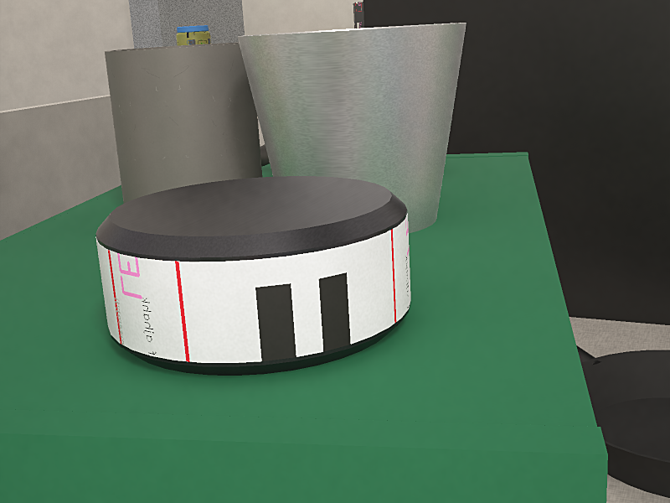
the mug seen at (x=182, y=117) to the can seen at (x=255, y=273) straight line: 184 millimeters
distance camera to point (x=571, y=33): 1008 millimeters
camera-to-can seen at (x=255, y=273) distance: 192 millimeters
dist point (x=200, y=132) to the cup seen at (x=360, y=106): 91 millimeters
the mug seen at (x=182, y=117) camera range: 359 millimeters
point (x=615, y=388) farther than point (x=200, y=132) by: 485 millimeters
